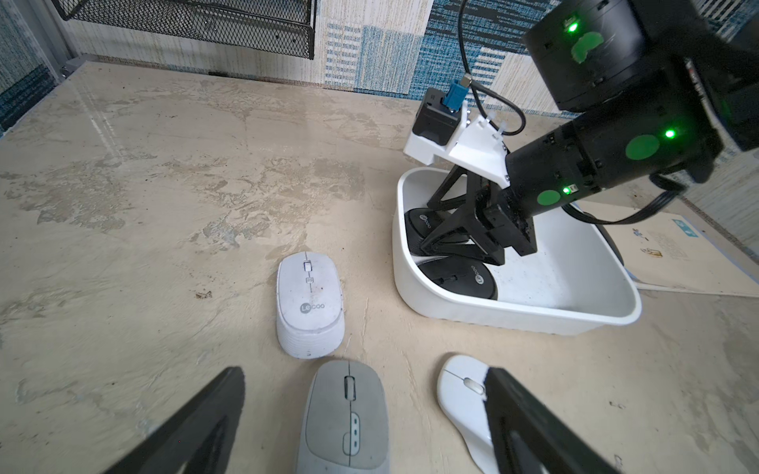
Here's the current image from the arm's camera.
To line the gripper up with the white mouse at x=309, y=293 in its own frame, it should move 0.050 meters left and 0.060 meters down.
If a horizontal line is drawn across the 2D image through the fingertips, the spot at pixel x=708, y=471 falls below it.
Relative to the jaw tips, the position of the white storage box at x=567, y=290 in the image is higher.
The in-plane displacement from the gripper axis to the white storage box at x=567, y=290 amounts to 0.241 meters right and 0.117 meters down.
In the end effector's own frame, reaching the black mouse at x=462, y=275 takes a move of 0.094 meters right, 0.069 meters down and 0.154 meters forward.
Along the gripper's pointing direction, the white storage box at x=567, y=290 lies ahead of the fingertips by 0.191 meters.
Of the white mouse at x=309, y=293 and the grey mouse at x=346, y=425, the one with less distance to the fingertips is the grey mouse.
